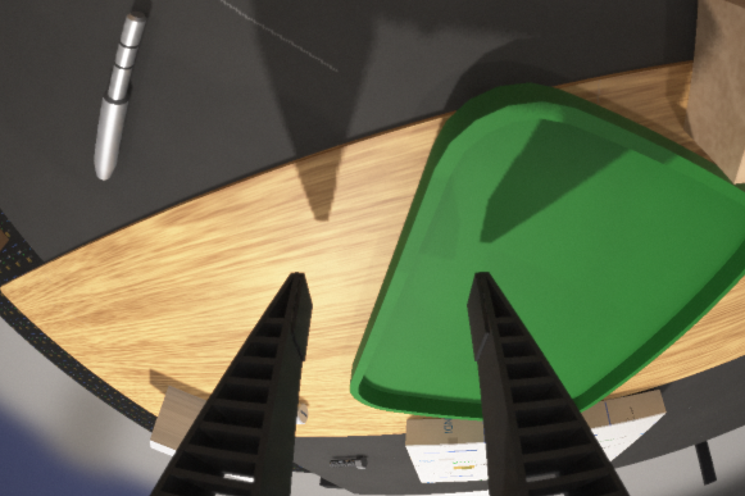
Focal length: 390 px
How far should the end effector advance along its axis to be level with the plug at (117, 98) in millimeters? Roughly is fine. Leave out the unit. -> 24
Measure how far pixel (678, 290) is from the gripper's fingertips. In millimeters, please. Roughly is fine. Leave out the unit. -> 138
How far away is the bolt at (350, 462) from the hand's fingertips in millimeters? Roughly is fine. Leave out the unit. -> 304
